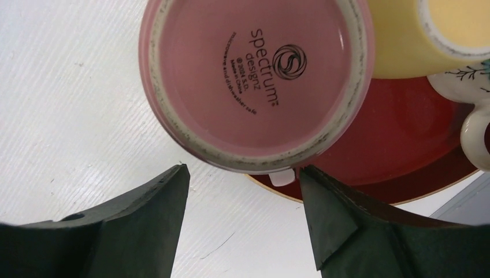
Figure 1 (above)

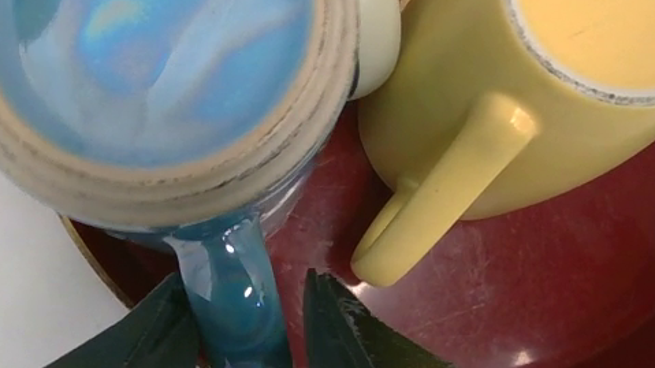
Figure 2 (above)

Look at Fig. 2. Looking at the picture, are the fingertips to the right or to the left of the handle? left
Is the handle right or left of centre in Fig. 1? right
